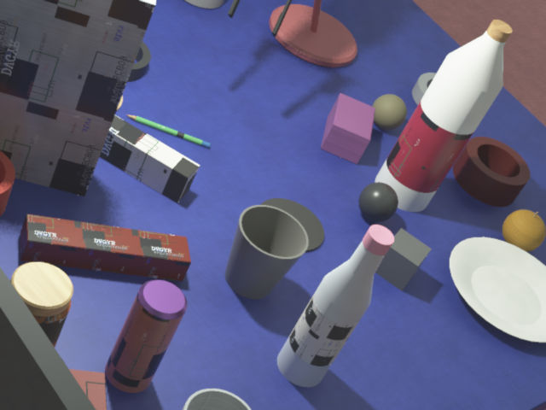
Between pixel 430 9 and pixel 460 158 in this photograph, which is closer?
pixel 460 158

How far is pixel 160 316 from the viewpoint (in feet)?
3.73

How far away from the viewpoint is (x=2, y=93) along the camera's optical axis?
4.301ft

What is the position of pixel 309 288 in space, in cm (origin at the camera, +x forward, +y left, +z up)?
(145.6, -4.7, -10.8)

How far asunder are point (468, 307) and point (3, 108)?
681 mm

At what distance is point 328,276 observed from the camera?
125.5 centimetres

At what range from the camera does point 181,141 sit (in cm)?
157.8

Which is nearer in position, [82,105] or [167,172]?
[82,105]

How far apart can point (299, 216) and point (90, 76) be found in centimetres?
39.0

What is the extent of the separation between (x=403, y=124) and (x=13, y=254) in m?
0.76

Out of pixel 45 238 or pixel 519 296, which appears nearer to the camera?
pixel 45 238

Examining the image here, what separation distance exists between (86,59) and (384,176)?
547mm

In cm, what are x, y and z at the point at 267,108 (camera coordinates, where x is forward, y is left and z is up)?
(171.7, 0.9, 14.7)

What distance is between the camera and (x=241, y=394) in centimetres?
128.1

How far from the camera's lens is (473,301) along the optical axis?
5.061 feet

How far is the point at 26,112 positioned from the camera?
1.33 meters

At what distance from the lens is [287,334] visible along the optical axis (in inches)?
54.29
